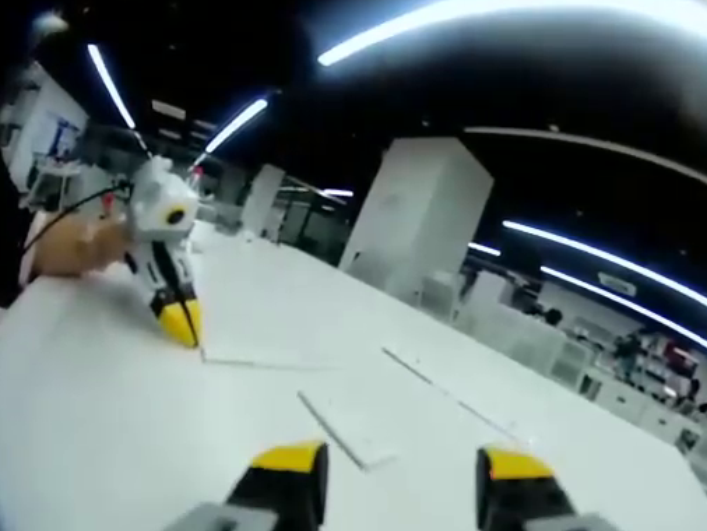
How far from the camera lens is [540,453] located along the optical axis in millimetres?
259

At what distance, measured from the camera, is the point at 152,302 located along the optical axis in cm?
27.3

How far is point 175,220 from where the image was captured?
28.8cm

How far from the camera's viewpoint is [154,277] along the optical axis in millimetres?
283

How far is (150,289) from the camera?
0.903 feet

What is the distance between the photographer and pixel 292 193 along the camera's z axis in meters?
5.834

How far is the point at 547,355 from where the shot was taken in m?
0.919

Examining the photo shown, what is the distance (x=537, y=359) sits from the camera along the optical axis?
93.4 cm
